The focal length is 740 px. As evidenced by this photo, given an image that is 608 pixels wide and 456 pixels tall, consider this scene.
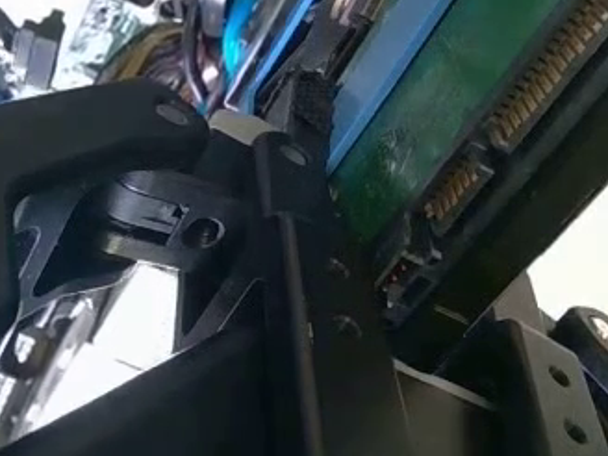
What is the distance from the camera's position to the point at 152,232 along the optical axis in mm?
106

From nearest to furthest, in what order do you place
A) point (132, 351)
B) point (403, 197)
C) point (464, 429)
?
point (464, 429), point (403, 197), point (132, 351)

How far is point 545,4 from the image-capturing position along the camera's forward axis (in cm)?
9.4

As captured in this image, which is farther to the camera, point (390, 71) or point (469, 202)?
point (390, 71)

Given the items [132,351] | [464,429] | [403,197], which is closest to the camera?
[464,429]

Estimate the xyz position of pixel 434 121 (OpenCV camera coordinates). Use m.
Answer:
(0.020, -0.016, 0.110)

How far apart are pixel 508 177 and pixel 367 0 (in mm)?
70

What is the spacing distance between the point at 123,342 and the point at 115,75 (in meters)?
0.10

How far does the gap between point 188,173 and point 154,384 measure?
40mm

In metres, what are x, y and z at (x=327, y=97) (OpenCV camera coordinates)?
(0.005, -0.026, 0.145)

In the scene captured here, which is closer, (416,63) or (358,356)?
(358,356)

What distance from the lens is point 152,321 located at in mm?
256

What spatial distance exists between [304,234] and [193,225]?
0.02 meters

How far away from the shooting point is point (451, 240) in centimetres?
10.4

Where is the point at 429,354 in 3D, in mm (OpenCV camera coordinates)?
(19, 19, 114)

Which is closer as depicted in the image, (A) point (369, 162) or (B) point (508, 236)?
(B) point (508, 236)

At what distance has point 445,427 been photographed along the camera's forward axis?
88 mm

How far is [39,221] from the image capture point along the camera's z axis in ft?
0.31

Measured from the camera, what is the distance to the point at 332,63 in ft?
0.52

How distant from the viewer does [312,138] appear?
0.13 m

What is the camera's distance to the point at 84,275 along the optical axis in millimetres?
104

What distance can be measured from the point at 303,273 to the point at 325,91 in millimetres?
67
